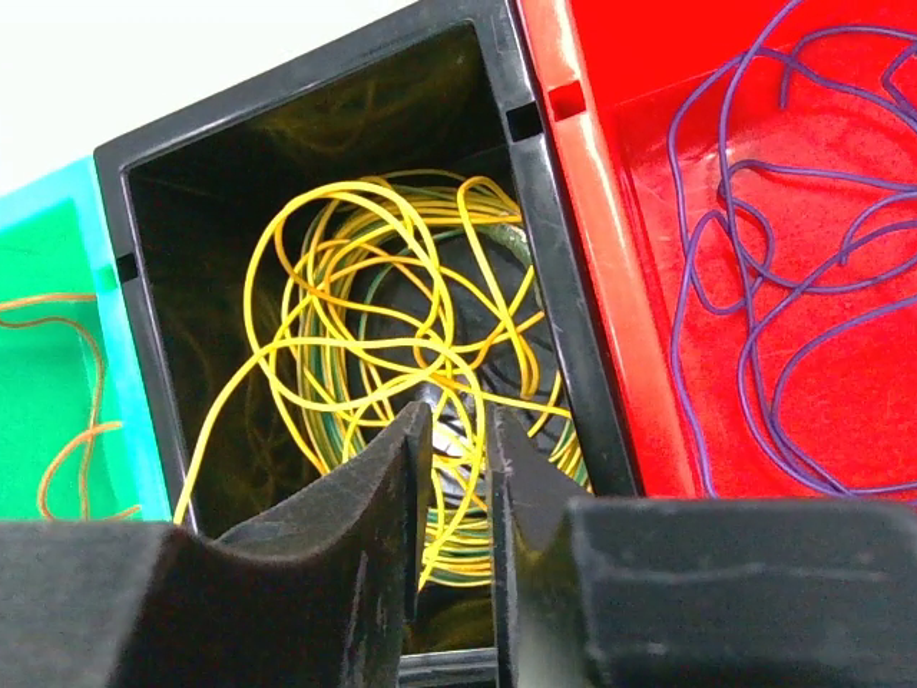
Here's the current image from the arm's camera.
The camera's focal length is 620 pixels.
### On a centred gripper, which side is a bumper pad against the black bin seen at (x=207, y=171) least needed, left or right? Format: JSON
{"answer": "right"}

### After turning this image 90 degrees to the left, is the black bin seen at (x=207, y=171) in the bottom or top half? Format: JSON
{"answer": "bottom"}

